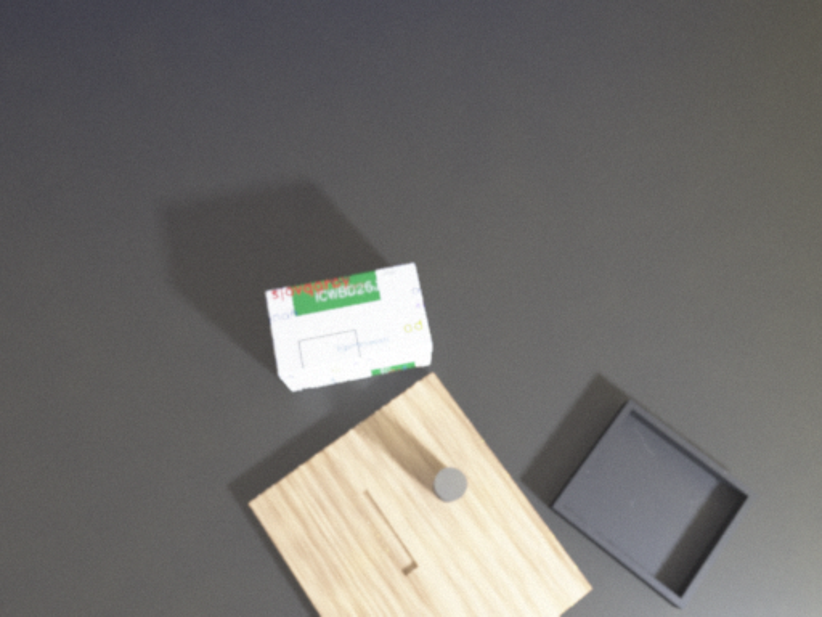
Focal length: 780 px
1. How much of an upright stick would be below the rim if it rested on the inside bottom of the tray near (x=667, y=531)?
15 mm
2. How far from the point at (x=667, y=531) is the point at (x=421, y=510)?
156 mm
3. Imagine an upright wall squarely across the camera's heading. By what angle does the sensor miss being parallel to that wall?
75 deg
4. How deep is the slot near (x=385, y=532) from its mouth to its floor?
3 mm
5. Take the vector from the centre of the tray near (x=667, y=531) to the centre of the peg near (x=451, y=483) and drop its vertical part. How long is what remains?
128 mm
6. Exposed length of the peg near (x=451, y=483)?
43 mm
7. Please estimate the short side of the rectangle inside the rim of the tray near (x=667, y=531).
77 mm
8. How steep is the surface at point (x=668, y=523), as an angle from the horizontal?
0 deg
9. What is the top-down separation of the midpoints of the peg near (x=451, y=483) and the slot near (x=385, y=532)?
48 mm
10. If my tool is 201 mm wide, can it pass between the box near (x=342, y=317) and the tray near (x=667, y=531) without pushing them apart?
no
